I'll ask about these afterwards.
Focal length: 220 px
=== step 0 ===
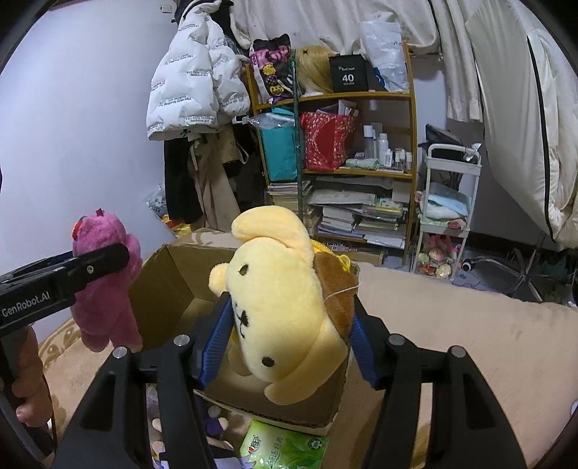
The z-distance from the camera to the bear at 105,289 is 117 millimeters.
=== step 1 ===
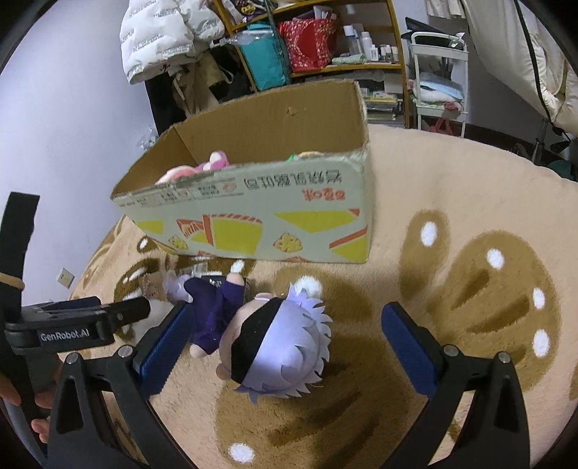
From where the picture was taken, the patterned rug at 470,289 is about 136 millimeters away.
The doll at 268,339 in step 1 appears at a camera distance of 124 millimeters.
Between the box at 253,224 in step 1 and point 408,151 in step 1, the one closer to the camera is the box at 253,224 in step 1.
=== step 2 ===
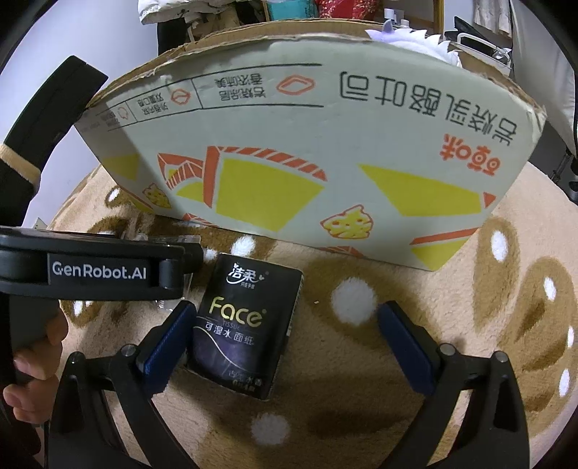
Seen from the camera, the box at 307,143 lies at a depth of 70 millimeters.
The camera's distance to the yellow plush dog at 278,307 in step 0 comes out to 98 millimeters.
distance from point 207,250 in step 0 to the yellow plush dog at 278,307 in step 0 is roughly 183 millimeters
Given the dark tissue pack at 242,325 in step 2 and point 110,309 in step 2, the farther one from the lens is point 110,309 in step 2.
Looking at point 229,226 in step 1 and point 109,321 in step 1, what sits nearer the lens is point 109,321 in step 1.
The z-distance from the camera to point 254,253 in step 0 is 114 millimeters.
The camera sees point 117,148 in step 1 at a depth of 858 millimeters.
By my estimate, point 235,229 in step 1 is 178 millimeters from the camera.
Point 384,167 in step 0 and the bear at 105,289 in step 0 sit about 947 millimeters from each other.
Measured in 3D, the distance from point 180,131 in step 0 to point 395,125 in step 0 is 971 millimeters.
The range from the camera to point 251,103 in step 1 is 218 millimeters.
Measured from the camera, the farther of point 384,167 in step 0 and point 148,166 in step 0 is point 148,166 in step 0.
